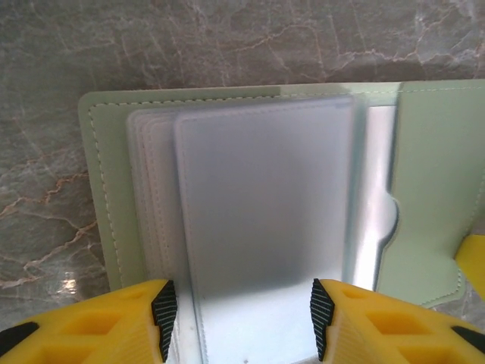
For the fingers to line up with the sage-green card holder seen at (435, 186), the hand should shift 3.2 in right.
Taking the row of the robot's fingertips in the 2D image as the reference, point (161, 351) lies below it.
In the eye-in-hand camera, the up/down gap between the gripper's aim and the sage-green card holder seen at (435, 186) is 0.6 in up.
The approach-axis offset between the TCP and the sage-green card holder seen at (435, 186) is 1.7 in.
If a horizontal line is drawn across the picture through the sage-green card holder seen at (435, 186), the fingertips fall below it.
